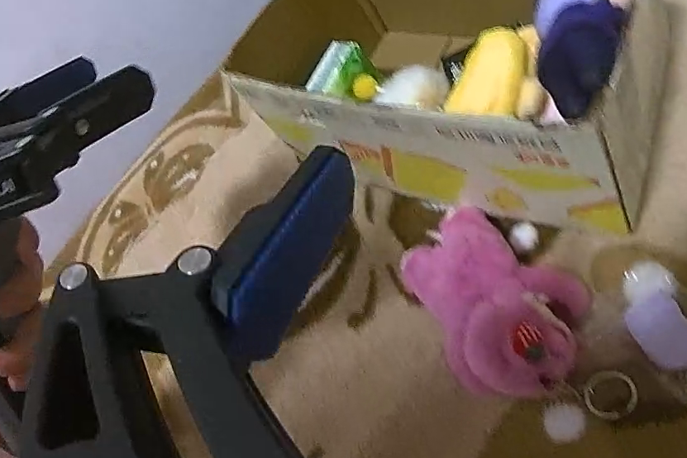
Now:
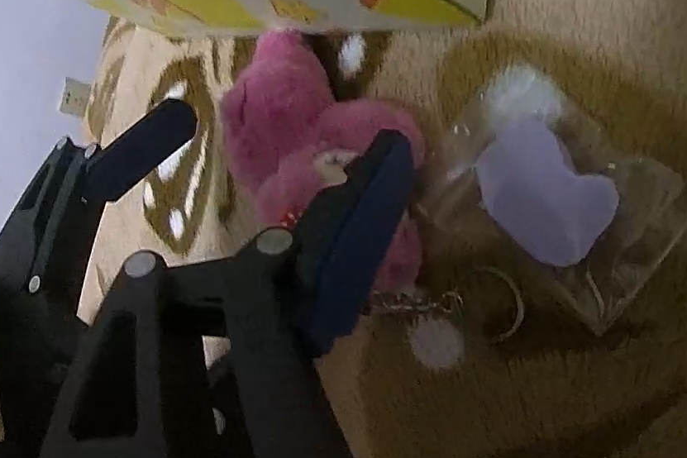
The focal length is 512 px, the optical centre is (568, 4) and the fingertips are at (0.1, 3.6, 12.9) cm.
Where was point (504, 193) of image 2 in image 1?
[645, 327]
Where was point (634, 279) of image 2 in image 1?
out of view
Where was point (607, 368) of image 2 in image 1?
[683, 433]
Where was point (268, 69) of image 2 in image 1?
[481, 233]
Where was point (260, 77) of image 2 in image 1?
[479, 239]
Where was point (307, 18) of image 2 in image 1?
[505, 206]
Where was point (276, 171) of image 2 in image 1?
[491, 300]
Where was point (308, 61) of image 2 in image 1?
[500, 234]
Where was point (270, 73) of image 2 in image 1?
[484, 236]
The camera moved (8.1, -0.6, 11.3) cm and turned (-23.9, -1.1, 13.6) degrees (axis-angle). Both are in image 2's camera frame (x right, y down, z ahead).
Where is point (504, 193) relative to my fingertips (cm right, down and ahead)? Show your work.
Match in image 1: (645, 327)
Lens distortion: too large to triangulate
Depth ≈ 13.2 cm
Right of the camera ≈ -1.8 cm
Down from the camera ≈ 5.2 cm
From the fingertips = (right, down, depth) − fingertips = (-1.8, 5.2, 13.2) − (0.1, 3.6, 12.9) = (-1.9, 1.6, 0.3) cm
Between the fingers? maybe
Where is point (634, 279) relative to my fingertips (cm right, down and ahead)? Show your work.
Match in image 1: out of view, so can't triangulate
Depth ≈ 12.1 cm
Right of the camera ≈ 1.7 cm
Down from the camera ≈ 7.3 cm
From the fingertips = (right, down, depth) − fingertips = (1.7, 7.3, 12.1) − (0.1, 3.6, 12.9) = (1.6, 3.7, -0.8) cm
Between the fingers? no
